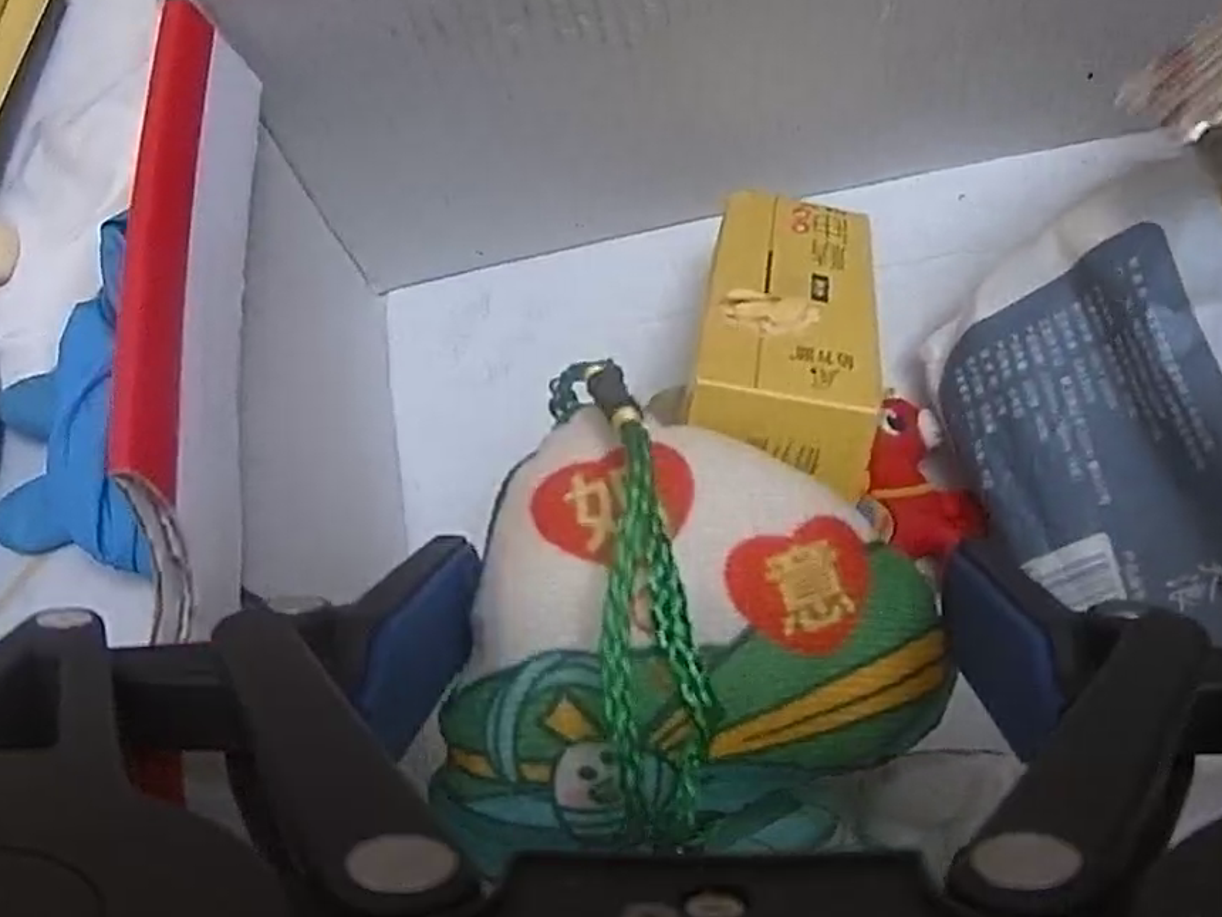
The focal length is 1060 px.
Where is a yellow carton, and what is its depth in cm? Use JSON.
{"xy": [790, 322], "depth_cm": 18.0}
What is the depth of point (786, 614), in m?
0.133
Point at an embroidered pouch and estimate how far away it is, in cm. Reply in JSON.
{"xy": [698, 621], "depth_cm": 13.0}
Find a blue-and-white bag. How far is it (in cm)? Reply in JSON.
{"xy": [1167, 437], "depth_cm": 17.0}
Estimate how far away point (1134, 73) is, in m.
0.235
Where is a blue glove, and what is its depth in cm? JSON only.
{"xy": [74, 437], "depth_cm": 20.6}
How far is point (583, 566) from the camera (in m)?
0.132
